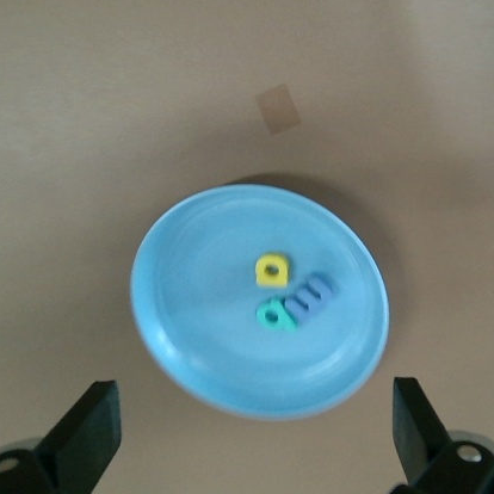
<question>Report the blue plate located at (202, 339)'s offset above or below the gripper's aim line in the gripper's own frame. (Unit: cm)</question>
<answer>6.3 cm down</answer>
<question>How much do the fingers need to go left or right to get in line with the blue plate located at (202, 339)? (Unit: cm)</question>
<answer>6.1 cm to the left</answer>
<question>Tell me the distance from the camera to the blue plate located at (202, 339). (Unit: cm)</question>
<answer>38.5 cm</answer>
